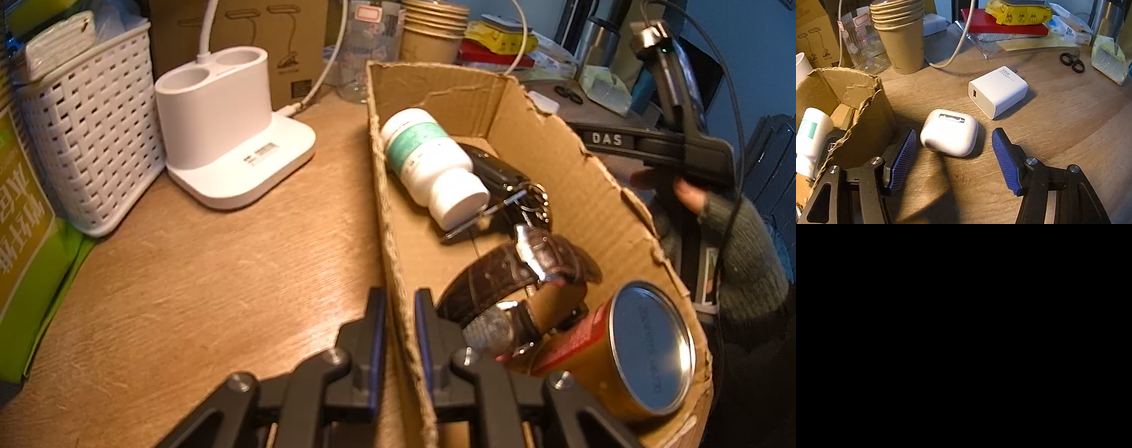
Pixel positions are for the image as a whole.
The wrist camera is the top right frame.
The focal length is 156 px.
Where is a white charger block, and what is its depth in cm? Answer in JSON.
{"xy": [997, 91], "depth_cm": 16.1}
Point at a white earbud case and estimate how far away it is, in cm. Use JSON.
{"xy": [949, 132], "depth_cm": 13.7}
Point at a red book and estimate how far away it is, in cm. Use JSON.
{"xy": [996, 24], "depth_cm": 26.7}
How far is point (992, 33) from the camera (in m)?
0.272
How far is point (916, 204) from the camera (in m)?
0.106
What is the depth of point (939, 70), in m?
0.233
